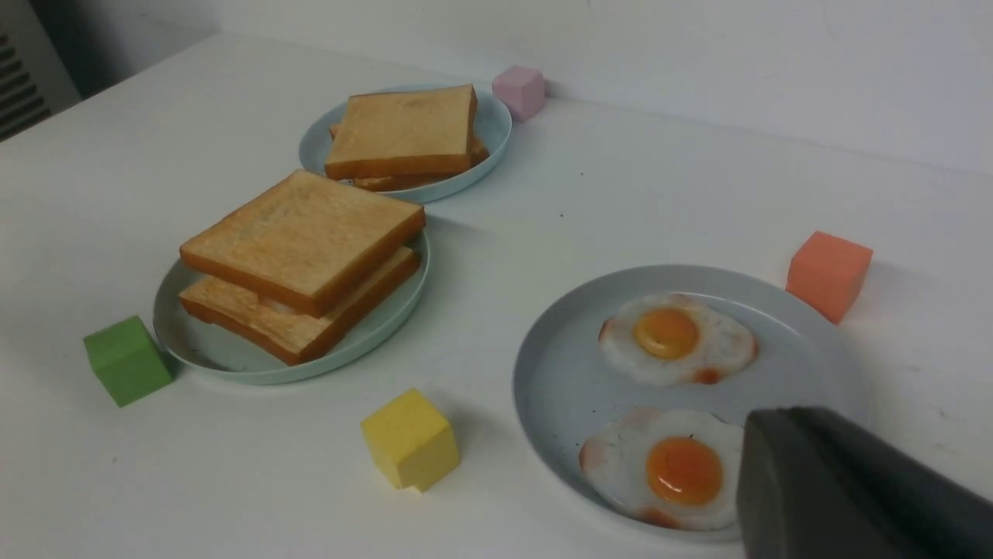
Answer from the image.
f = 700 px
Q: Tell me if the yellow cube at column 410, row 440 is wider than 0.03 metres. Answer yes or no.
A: yes
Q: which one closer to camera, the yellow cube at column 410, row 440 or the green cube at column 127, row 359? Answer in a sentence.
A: Of the yellow cube at column 410, row 440 and the green cube at column 127, row 359, the lower depth value goes to the yellow cube.
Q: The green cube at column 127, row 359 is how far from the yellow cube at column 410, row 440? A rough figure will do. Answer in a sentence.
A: The green cube at column 127, row 359 lies at a distance from the yellow cube at column 410, row 440 of about 8 inches.
